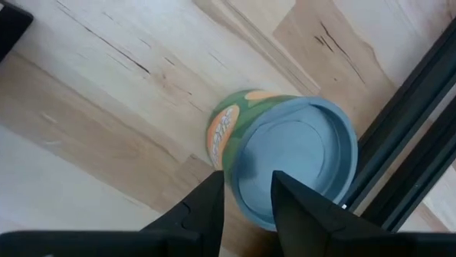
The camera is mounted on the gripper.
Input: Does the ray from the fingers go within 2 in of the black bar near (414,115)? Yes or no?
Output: no
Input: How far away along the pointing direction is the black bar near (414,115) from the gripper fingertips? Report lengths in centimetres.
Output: 9.6 cm or so.
